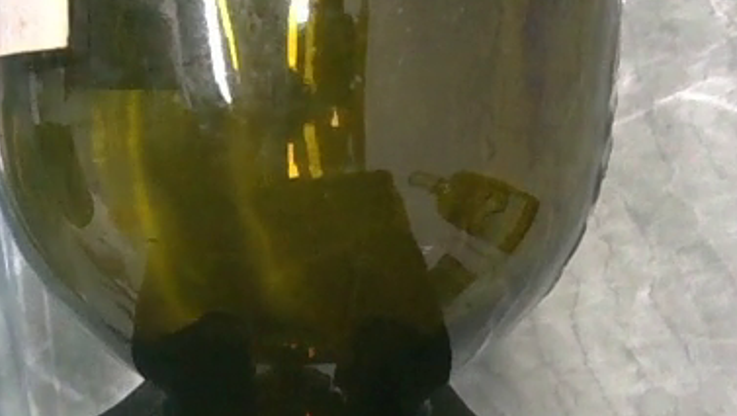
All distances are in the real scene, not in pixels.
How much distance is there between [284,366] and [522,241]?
1.26 inches

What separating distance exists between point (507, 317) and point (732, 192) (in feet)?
0.24

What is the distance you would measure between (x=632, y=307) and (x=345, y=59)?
0.318 ft

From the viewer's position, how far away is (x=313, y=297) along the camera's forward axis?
0.09m

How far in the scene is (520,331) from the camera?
0.16m

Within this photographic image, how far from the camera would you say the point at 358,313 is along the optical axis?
0.10 meters

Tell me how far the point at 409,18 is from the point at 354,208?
0.068 feet

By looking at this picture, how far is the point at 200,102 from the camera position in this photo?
3.49 inches

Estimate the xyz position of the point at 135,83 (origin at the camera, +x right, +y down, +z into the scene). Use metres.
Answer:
(-0.025, -0.013, 0.089)

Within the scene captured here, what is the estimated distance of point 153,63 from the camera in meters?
0.09

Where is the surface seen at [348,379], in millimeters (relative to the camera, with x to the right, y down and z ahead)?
(-2, 20, 99)

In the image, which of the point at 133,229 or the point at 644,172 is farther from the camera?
the point at 644,172

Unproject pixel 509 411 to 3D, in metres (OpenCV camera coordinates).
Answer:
(0.027, 0.039, 0.164)

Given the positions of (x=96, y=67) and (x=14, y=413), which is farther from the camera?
(x=14, y=413)

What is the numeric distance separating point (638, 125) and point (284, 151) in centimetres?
9.4

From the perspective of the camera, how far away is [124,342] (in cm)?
10.3

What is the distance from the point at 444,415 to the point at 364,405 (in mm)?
10

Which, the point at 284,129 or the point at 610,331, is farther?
the point at 610,331

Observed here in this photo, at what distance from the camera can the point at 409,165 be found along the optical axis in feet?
0.30

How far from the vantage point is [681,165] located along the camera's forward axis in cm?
16.1

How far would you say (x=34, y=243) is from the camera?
10.3 centimetres
